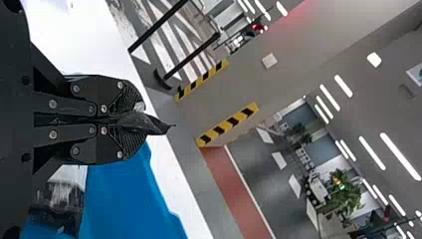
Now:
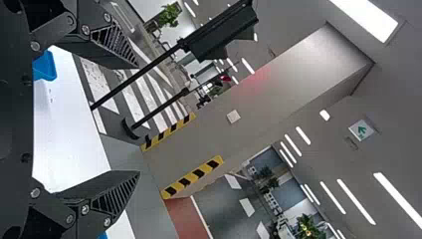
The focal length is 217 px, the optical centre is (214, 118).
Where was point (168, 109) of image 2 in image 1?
[198, 61]
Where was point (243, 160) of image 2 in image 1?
[278, 110]
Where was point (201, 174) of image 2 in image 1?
[235, 122]
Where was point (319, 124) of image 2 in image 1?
[367, 72]
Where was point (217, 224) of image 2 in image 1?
[250, 173]
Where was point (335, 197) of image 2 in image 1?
[375, 153]
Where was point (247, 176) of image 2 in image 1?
[279, 132]
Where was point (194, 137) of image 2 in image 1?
[227, 85]
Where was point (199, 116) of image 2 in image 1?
[232, 62]
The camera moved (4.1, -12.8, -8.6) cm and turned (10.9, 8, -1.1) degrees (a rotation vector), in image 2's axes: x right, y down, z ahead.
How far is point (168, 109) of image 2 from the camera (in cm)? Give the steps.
Match in image 1: (198, 61)
Lens distortion: small
Without the rotation = (198, 61) rotated by (-10.9, -8, 1.1) degrees = (169, 102)
Parallax in y = 102 − 109 = -7 px, too small to triangulate
Estimated depth ≈ 535.7 cm
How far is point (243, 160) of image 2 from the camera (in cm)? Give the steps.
Match in image 1: (278, 110)
Lens distortion: small
Without the rotation = (278, 110) rotated by (-10.9, -8, 1.1) degrees = (246, 152)
Parallax in y = 152 − 160 = -8 px, too small to triangulate
Estimated depth ≈ 293.9 cm
